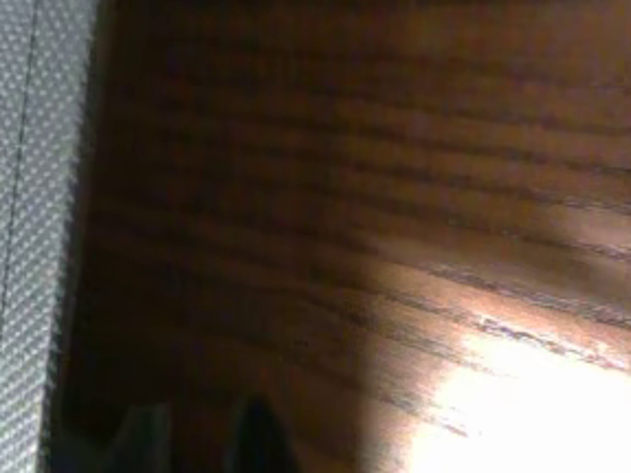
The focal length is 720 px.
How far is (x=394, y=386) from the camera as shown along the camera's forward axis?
12.5 cm

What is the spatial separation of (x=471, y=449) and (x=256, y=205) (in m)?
0.052

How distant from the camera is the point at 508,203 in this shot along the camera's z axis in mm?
109

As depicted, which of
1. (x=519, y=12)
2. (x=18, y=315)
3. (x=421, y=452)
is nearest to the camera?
(x=18, y=315)

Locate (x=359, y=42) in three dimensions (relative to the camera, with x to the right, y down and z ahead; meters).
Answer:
(0.006, -0.030, 0.113)

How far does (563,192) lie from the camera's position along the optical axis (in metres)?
0.105

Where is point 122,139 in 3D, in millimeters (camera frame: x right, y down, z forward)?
(-39, -20, 141)

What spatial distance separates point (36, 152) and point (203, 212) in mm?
71

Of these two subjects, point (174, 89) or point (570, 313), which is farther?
point (174, 89)

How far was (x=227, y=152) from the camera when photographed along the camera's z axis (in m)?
0.129

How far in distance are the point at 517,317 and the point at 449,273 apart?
11 mm

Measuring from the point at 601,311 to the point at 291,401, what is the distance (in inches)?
2.16

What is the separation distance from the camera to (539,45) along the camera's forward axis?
4.01 inches

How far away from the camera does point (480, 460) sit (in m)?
0.120

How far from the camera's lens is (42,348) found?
6.7 centimetres

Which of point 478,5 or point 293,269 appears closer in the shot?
point 478,5

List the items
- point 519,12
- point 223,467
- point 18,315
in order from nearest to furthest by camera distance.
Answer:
1. point 18,315
2. point 519,12
3. point 223,467

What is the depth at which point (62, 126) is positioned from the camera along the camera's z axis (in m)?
0.063

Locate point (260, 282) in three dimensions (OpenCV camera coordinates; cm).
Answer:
(-1.1, 0.8, 13.2)

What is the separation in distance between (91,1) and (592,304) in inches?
3.11

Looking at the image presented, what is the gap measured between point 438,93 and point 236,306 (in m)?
0.054

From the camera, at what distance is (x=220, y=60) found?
12.5 centimetres

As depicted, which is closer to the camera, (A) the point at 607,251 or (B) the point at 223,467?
(A) the point at 607,251
